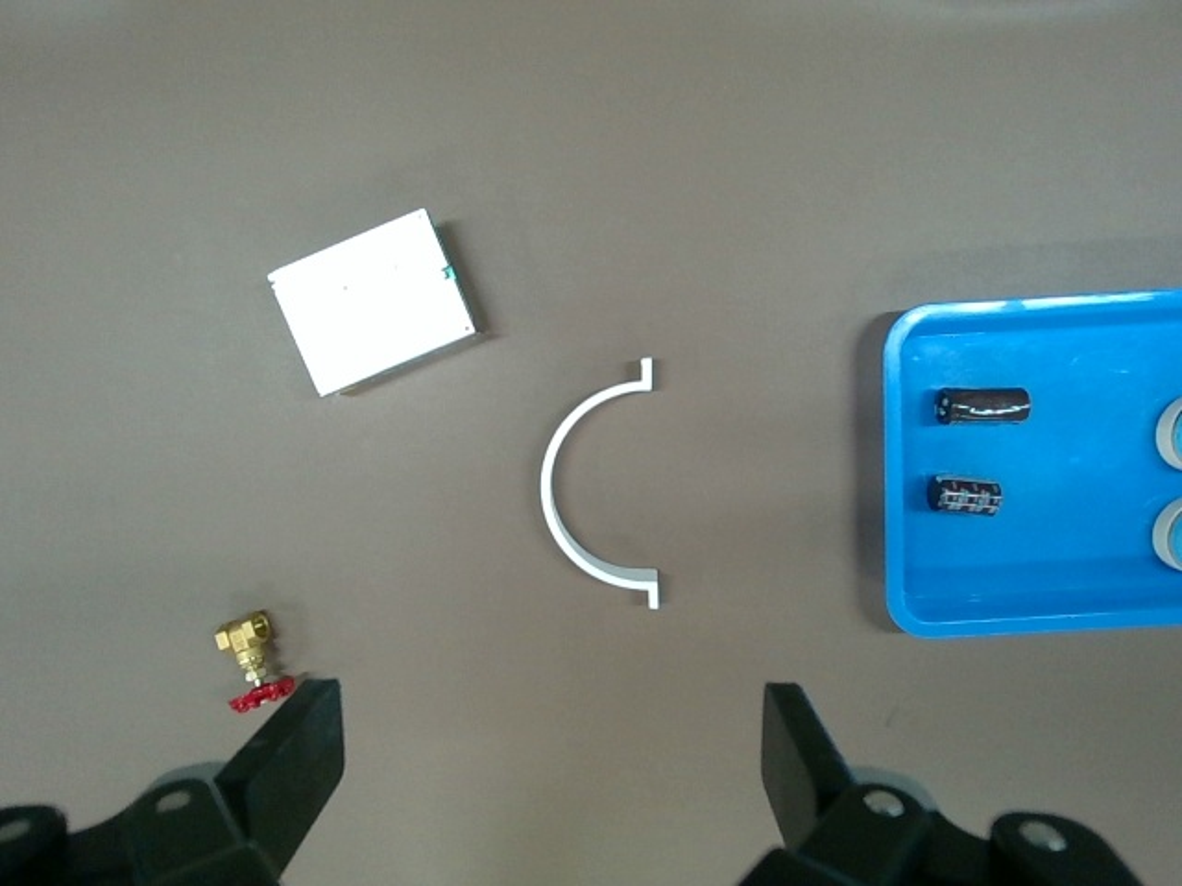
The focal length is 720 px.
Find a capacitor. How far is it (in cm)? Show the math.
Position in the image: (957, 405)
Edge pixels: (935, 406), (1029, 406)
Size in pixels = 1029 - 935 = 94 px
True size ≈ 6.9 cm
Depth = focal length · true size / size in pixels = 720 · 6.9 / 94 = 52.9 cm
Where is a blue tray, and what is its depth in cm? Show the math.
Position in the image: (1064, 562)
Edge pixels: (1032, 299), (1035, 629)
Size in pixels = √((1035 - 1032)² + (629 - 299)²) = 330 px
True size ≈ 25.8 cm
Depth = focal length · true size / size in pixels = 720 · 25.8 / 330 = 56.3 cm
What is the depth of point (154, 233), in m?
0.567
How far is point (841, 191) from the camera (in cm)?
55.9
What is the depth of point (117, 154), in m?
0.560
